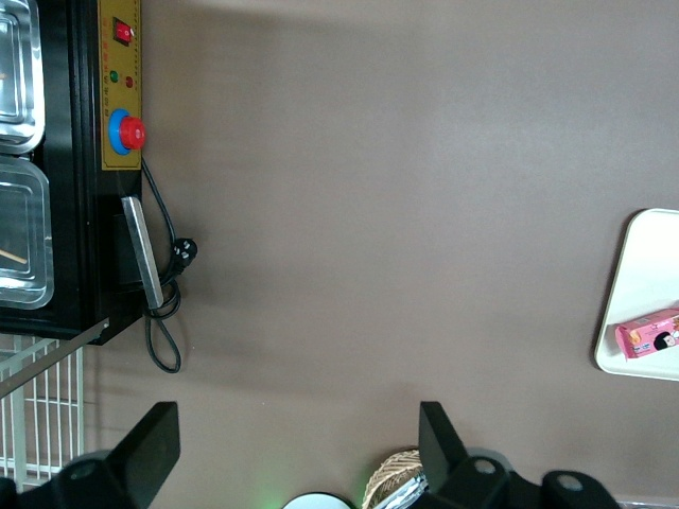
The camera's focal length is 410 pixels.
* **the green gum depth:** can't see any green gum
* **the cream tray camera distance:** 23 in
* **the surface at <458, 300> depth value:** 24 in
* **the surface at <102, 88> depth from viewpoint:** 18 in
